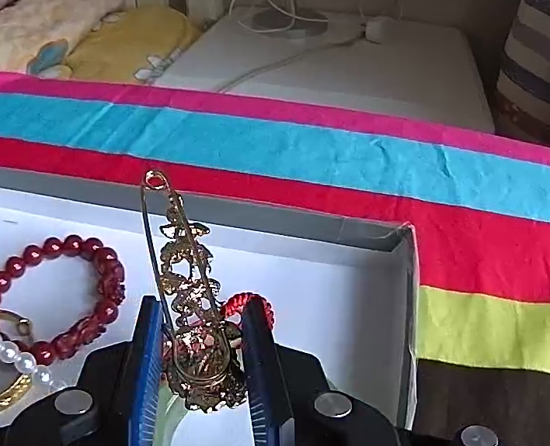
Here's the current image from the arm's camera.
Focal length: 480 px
### does the spot at (214, 340) sit closer to the lens than the spot at (536, 316) does
(yes/no)
yes

### Give an estimate of the distance between the spot at (377, 88) and the spot at (409, 173). Measure in centimeters.
~42.1cm

### Compute the depth of the spot at (468, 261) in camera coordinates. Measure in centimeters.
~24.0cm

### What depth would a depth sensor at the camera report for the spot at (495, 236) (centimeters)?
~25.3cm

### Which lies at the greater depth: the spot at (377, 88) or the spot at (409, 173)?
the spot at (377, 88)

### i need the depth for the spot at (17, 86)
Measure in centimeters.
~39.0cm

### Roughly how far is the spot at (17, 86) from the spot at (468, 261) in the actual scene (centimeters)?
~40.3cm

